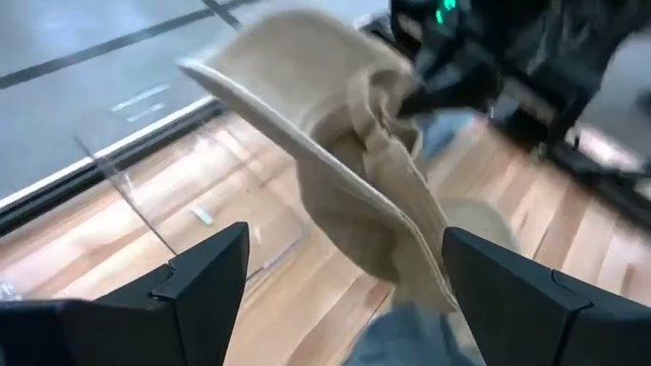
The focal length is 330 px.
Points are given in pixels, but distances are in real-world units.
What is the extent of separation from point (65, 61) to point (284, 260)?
1851 mm

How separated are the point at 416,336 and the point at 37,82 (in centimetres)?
195.7

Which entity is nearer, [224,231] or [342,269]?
[224,231]

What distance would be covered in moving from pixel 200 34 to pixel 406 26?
1923 millimetres

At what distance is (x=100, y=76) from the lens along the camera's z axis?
159.6 centimetres

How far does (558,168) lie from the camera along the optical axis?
62.9cm

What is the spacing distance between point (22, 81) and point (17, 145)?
375 millimetres

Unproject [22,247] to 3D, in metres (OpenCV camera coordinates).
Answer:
(-0.345, 0.070, 0.369)

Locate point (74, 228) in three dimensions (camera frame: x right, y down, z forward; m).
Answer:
(-0.304, 0.051, 0.392)

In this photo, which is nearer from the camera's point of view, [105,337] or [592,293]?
[105,337]

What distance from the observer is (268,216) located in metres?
0.45

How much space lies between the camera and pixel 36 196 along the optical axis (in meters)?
0.39

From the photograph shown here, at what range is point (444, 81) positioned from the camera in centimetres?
26.6

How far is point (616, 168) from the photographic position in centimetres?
58.4

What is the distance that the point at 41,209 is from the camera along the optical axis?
391 mm

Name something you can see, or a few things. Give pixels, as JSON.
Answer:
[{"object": "clear plastic tray", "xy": [203, 193]}, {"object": "cap", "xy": [346, 153]}]

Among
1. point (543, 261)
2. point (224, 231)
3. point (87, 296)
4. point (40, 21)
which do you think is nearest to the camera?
point (224, 231)

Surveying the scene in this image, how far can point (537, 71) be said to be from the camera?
0.778 ft
